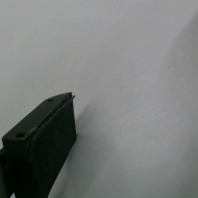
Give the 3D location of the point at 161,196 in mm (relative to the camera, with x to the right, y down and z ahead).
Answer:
(27, 42, 89)

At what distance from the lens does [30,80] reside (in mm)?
127

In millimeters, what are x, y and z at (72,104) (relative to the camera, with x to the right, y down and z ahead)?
(-10, 2, 92)

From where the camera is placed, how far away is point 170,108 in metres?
0.11

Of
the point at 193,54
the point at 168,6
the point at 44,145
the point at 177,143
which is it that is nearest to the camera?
the point at 44,145

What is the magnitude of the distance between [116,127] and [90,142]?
0.048 feet

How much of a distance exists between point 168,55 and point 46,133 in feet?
0.27

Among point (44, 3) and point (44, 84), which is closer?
point (44, 84)

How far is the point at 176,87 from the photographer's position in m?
0.11

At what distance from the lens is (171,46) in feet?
0.40

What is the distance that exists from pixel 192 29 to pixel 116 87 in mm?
63

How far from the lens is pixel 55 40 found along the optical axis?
0.453ft

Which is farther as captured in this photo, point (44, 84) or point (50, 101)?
point (44, 84)

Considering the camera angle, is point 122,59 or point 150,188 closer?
point 150,188

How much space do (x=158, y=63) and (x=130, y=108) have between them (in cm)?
3.3

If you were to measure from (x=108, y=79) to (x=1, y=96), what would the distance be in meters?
0.06

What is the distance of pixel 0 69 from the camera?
134 millimetres

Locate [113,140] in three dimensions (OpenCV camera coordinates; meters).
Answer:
(0.007, 0.020, 0.104)

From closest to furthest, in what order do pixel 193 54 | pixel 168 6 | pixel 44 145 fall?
1. pixel 44 145
2. pixel 193 54
3. pixel 168 6

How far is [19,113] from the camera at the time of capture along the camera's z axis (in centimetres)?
11.9

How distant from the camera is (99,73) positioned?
122 mm

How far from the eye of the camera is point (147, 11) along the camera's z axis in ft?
0.45

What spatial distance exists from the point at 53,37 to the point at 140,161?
92 mm
